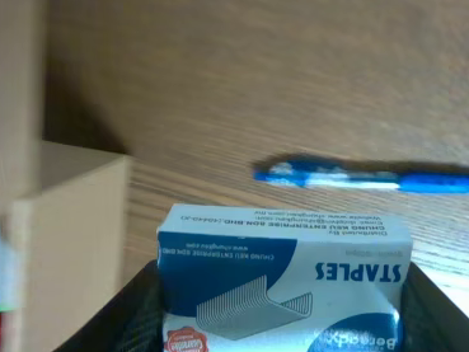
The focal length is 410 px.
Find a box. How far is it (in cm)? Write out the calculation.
Location: (284, 277)
Endpoints: (162, 281), (403, 281)
Size in the image = 403 - 162 = 241 px
True size ~ 4.8 cm
Distance from the camera = focal length * true size / size in the image = 410 * 4.8 / 241 = 8.2 cm
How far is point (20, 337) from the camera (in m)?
0.183
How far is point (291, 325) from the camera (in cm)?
8.2
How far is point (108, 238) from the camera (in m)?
0.258
